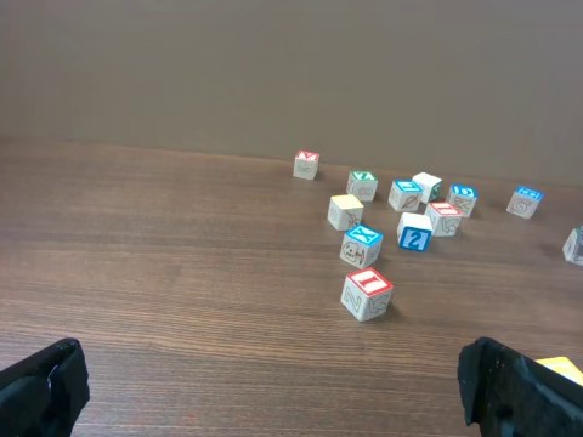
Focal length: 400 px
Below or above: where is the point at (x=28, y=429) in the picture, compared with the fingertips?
below
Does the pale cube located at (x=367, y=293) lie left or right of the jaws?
right
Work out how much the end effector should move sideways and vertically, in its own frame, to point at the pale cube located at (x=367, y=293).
7.2 cm right, then 12.5 cm down
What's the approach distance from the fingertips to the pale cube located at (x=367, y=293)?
19.4 cm
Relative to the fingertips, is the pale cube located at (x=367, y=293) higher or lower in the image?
higher
